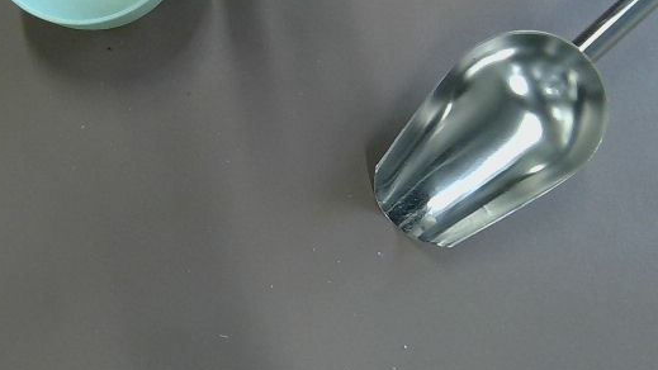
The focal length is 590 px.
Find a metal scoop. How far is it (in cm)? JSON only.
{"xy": [515, 118], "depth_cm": 36.4}
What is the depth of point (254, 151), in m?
0.402
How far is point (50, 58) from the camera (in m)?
0.416
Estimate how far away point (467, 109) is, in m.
0.364
